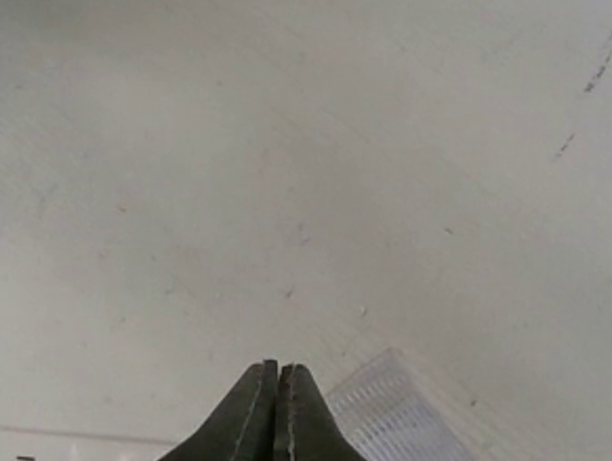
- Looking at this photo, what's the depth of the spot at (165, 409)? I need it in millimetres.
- ~308 millimetres.
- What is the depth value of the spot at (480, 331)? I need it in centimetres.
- ~31.5 centimetres.
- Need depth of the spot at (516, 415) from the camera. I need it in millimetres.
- ~303 millimetres.
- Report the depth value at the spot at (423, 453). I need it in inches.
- ~11.8 inches.
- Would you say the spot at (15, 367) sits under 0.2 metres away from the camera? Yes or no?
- No.
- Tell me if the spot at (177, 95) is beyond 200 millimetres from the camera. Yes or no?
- Yes.
